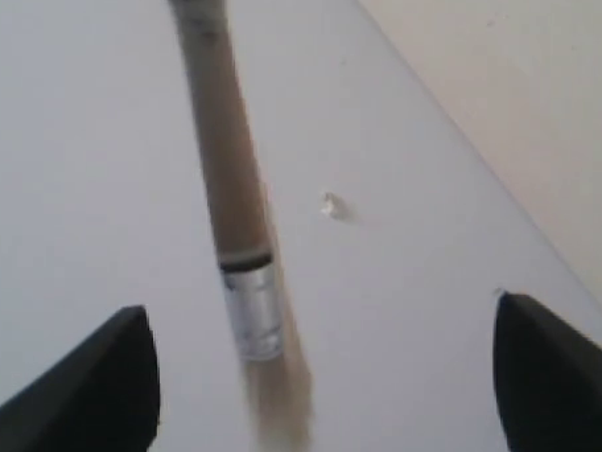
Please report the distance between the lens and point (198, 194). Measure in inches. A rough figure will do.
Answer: Maybe 18 in.
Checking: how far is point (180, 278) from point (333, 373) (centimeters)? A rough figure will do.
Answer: Looks like 13 cm.
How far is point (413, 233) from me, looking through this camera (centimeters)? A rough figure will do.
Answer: Maybe 51 cm.
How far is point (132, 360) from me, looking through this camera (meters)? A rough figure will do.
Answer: Estimated at 0.11 m.
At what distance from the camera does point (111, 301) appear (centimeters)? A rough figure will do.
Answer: Roughly 45 cm.
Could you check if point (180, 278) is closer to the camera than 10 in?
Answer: No
